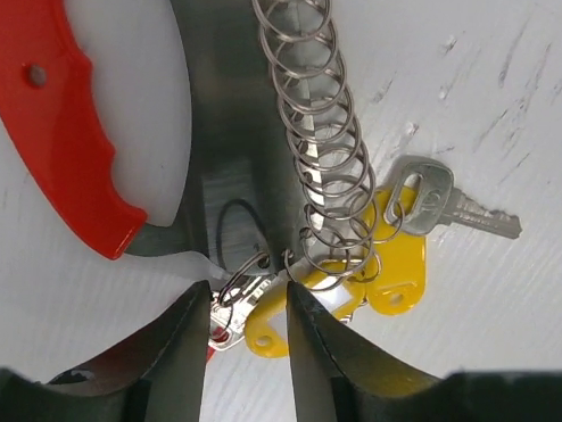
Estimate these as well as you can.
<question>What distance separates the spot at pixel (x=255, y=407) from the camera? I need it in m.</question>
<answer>0.182 meters</answer>
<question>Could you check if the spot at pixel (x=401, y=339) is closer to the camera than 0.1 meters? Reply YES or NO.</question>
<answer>NO</answer>
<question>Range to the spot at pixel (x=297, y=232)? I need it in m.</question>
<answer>0.154 meters</answer>
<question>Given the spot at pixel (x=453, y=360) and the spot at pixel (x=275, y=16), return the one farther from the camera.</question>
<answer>The spot at pixel (x=453, y=360)</answer>
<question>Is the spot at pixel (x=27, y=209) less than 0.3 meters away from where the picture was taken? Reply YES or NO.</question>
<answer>YES</answer>
